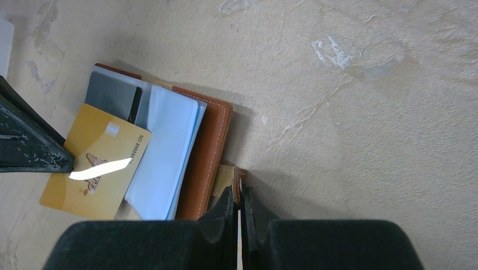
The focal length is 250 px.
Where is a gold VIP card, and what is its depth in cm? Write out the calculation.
Location: (106, 142)
Opposite edges: (75, 213), (117, 118)
Size in pixels = √((117 - 75)² + (213 - 118)²) = 104 px
Physical size ≈ 8.1 cm
Distance from the camera = focal length × physical size / size in pixels = 250 × 8.1 / 104 = 19.5 cm
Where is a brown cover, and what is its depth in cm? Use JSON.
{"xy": [203, 163], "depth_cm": 15.9}
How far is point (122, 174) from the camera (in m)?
0.184
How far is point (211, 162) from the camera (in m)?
0.156
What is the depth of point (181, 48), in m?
0.186
